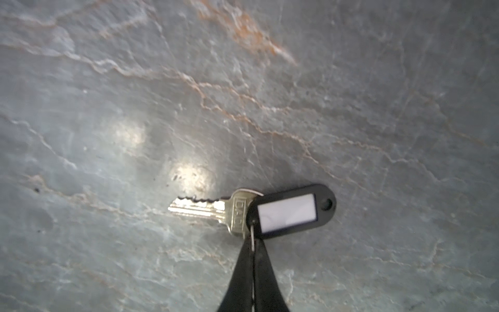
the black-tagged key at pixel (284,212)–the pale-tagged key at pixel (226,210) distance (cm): 3.2
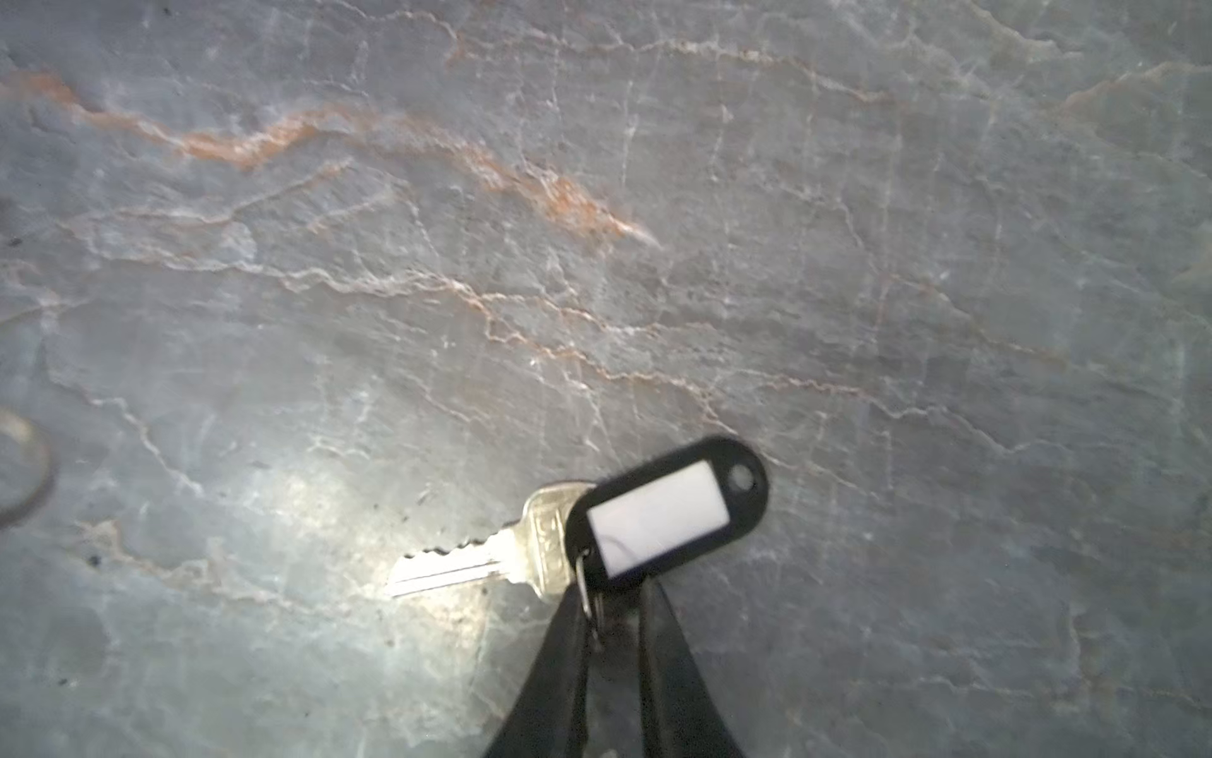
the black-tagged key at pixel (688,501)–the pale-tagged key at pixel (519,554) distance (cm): 4.1
